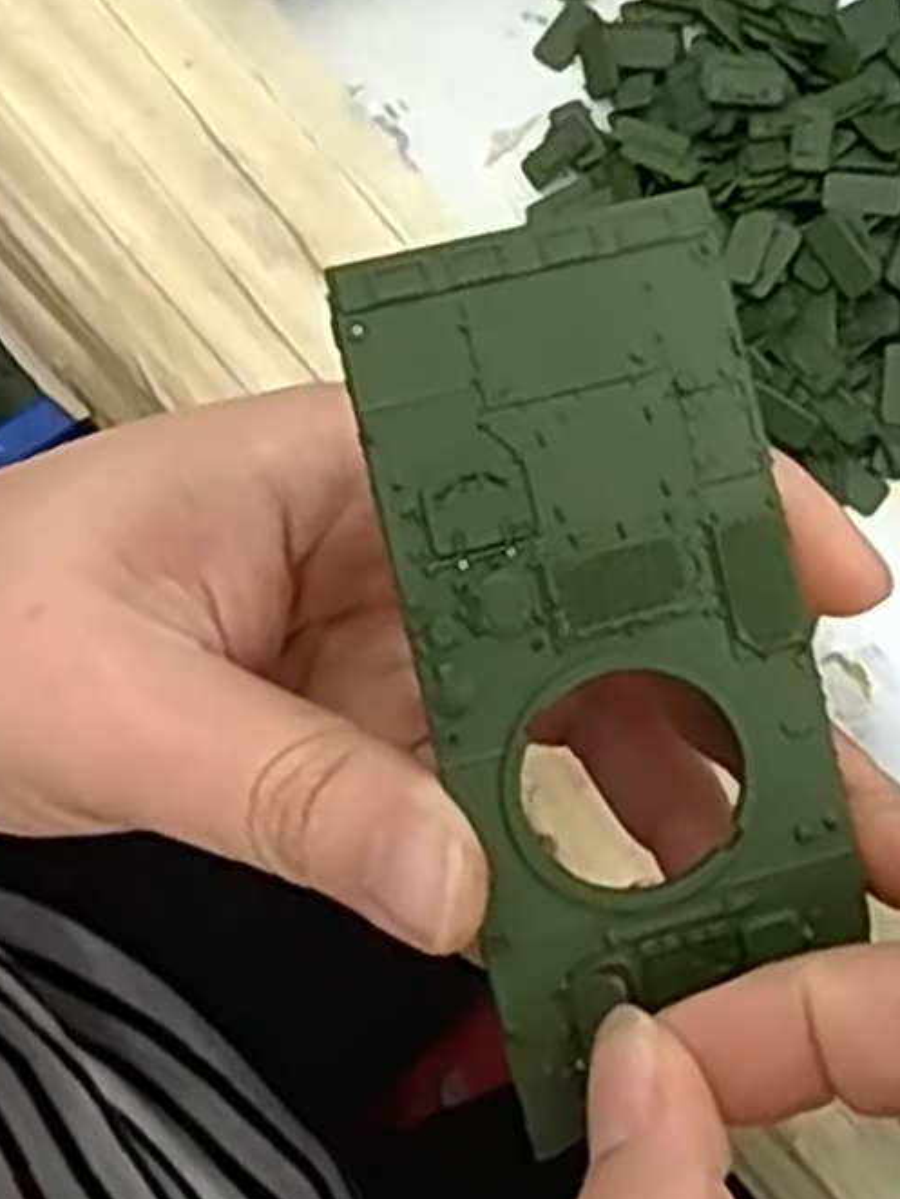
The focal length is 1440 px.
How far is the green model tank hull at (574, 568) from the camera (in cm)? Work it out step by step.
Edge pixels: (366, 260), (575, 1150)
Actual span ≈ 11.0 cm
Apparent span = sqrt((575 - 366)^2 + (1150 - 260)^2) = 914 px
Depth = focal length * actual span / apparent span = 1440 * 11.0 / 914 = 17.3 cm
